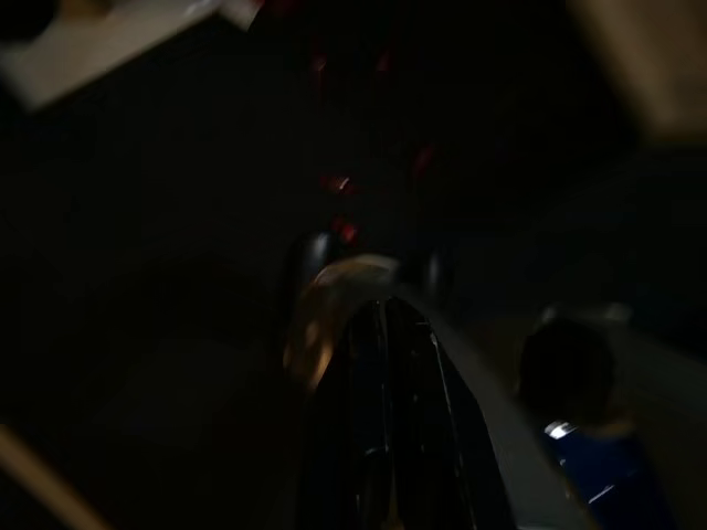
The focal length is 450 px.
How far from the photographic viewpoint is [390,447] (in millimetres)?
70

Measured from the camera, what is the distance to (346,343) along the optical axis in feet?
0.288

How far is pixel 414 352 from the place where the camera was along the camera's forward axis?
0.083 m

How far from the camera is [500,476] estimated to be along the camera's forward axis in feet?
0.219

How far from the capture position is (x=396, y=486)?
2.76 inches

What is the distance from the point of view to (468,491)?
0.062m
